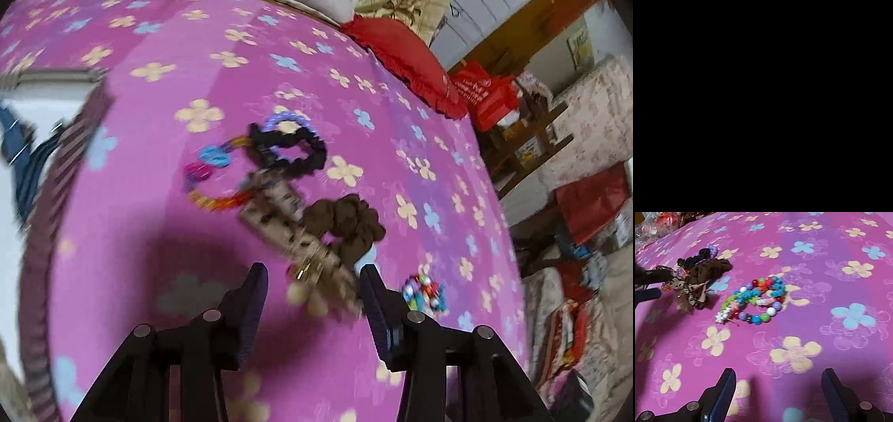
Input: Depth ordering question: the point at (707, 305) in front of the point at (683, 377) relative to the camera?
Output: No
Input: So how far away from us is the bow seen at (688, 291) in this picture? Tell me briefly.
Output: Depth: 8.8 inches.
Input: How far is the point at (786, 357) from where the picture was taken? Answer in a sentence.
Output: The point at (786, 357) sits about 6.0 inches away.
Input: depth of the point at (848, 342)
Tell me briefly.
Output: Roughly 5.6 inches.
Input: What's the distance from my viewpoint to the point at (718, 335)? Tell me briefly.
Output: Roughly 7.5 inches from the viewpoint.
